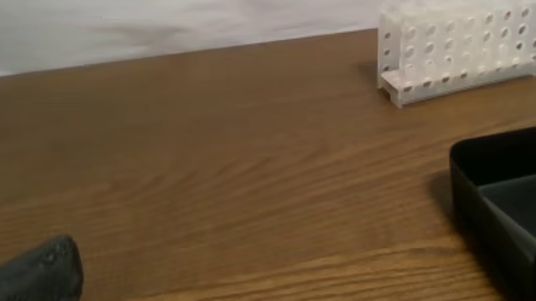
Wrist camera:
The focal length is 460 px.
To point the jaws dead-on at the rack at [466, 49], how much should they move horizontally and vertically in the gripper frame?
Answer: Go 146 millimetres right and 98 millimetres down.
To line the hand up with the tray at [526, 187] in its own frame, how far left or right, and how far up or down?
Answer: You'd move 162 millimetres right and 152 millimetres down.
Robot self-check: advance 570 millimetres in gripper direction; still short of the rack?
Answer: no
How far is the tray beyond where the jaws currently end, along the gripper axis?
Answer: I'd say 231 millimetres.
